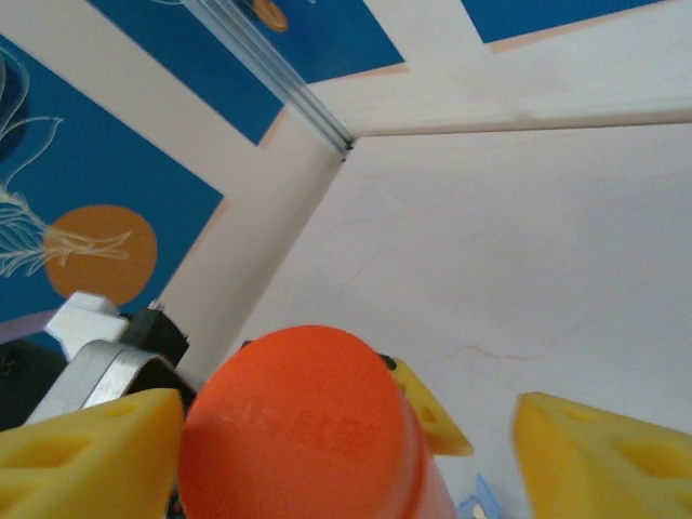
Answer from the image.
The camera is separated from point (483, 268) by 0.489 m.
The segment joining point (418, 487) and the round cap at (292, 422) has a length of 0.033 m.
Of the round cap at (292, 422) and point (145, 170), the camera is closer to the round cap at (292, 422).
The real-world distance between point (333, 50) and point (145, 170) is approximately 0.346 m.
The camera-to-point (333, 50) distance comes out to 0.642 m.
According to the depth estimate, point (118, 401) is 0.083 m from the camera.
